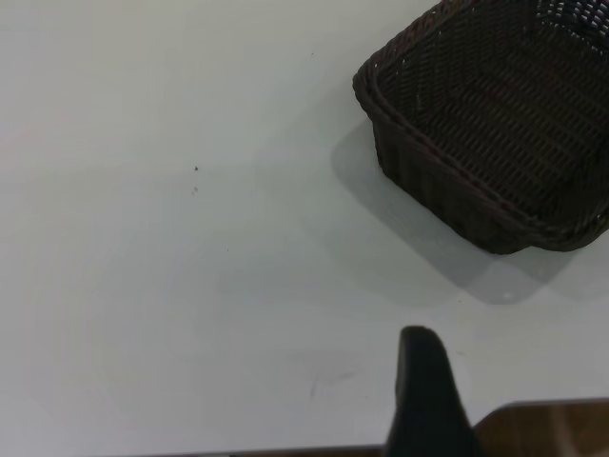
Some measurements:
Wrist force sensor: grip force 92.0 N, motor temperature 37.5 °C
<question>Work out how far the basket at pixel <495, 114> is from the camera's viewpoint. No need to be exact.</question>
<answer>The distance from the camera to the basket at pixel <495, 114> is 51 cm.</answer>
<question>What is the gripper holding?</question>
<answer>The gripper doesn't appear to be holding anything.</answer>
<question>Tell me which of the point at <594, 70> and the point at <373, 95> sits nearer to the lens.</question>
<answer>For the point at <594, 70> versus the point at <373, 95>, closer to the camera is the point at <373, 95>.</answer>
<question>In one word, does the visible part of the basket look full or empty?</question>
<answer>Empty</answer>
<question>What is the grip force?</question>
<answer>92.0 N</answer>
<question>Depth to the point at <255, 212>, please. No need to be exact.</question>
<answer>The depth at the point at <255, 212> is 48 cm.</answer>
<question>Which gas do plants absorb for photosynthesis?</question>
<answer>Carbon dioxide</answer>
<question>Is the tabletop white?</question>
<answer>Yes, it's white.</answer>
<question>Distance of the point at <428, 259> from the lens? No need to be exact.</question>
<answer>The range from the camera to the point at <428, 259> is 46 cm.</answer>
